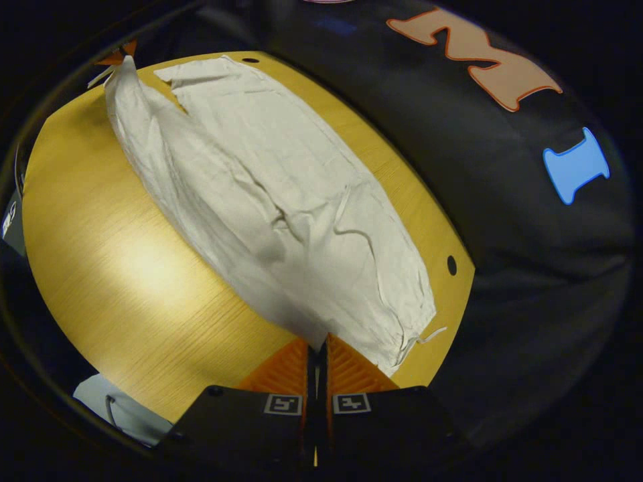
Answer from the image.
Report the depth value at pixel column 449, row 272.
About 0.454 m
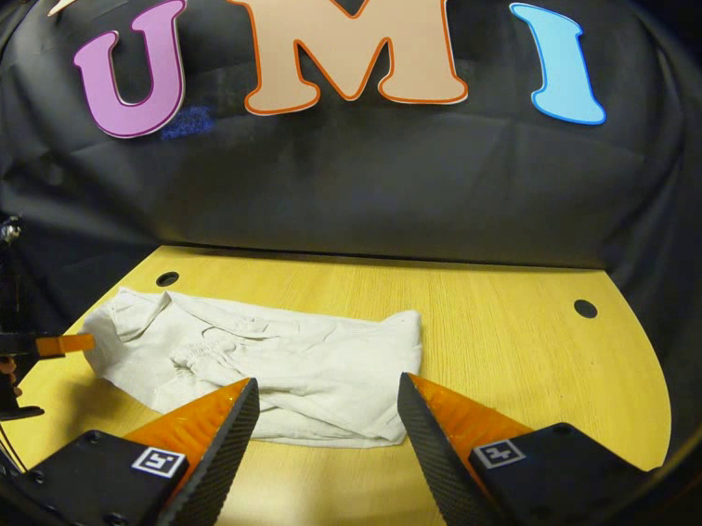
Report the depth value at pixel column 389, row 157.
About 0.487 m
